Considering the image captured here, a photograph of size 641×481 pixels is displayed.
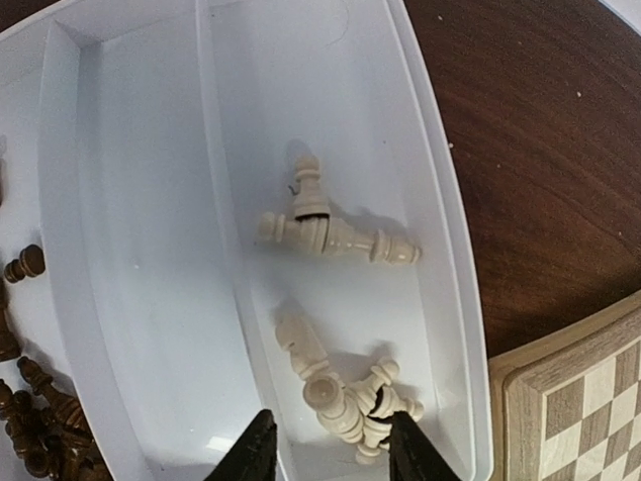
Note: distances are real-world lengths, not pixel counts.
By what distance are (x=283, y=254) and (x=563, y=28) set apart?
0.261m

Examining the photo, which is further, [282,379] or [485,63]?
[485,63]

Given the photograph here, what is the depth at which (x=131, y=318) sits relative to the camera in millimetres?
142

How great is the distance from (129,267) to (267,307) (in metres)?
0.068

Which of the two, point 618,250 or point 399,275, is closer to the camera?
point 399,275

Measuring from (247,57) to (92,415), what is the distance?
18.2cm

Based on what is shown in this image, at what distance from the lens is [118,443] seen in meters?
0.123

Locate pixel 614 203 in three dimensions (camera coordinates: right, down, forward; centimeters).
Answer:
(20.2, -2.7, 17.3)

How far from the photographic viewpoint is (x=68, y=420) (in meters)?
0.122

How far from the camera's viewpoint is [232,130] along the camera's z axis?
14.9 centimetres

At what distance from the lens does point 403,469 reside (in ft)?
0.227

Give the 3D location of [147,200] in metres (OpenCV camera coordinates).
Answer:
(-0.081, -0.019, 0.145)

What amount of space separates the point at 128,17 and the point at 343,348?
203mm

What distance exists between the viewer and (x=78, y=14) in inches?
4.69

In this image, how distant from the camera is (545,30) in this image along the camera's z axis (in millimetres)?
175

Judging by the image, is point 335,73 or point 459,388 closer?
point 459,388

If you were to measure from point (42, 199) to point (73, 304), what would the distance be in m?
0.048

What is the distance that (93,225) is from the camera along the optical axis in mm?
142

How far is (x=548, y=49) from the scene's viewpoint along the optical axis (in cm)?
17.4

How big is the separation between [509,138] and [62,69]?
24.9 centimetres

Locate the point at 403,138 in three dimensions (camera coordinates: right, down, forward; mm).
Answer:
(40, -49, 156)
